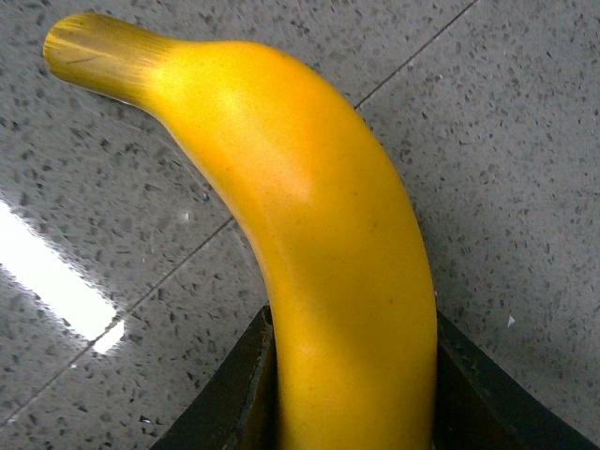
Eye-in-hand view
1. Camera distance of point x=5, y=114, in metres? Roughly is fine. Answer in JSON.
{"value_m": 0.10}
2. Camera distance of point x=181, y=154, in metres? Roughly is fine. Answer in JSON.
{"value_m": 0.10}
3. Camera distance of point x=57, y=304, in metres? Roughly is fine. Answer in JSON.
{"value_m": 0.10}
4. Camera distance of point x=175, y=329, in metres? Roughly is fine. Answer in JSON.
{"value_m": 0.10}
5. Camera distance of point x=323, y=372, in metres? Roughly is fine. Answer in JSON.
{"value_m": 0.07}
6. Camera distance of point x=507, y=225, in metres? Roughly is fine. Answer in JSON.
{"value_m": 0.13}
